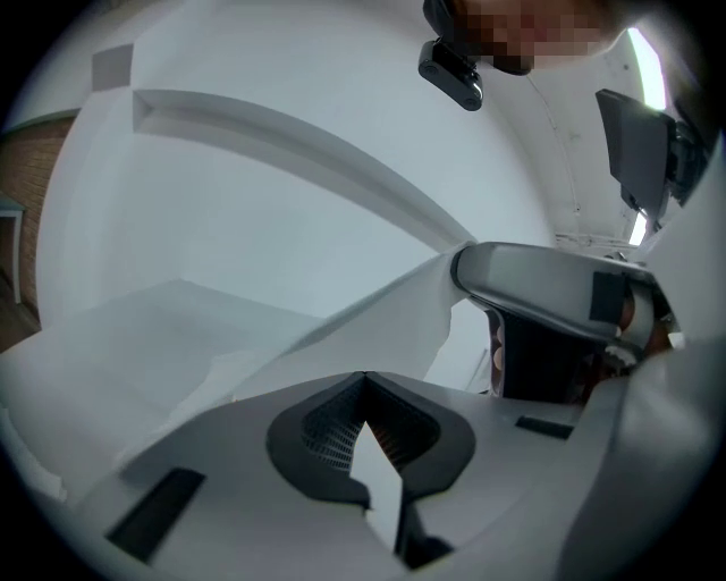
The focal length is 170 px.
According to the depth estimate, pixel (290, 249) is 73.6 cm from the camera.
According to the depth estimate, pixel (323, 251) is 80.0 cm from the camera.
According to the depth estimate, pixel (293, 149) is 62.4 cm from the camera.
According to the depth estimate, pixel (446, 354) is 127.0 cm from the camera.
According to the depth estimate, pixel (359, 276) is 90.2 cm from the camera.
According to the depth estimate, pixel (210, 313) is 61.3 cm from the camera.
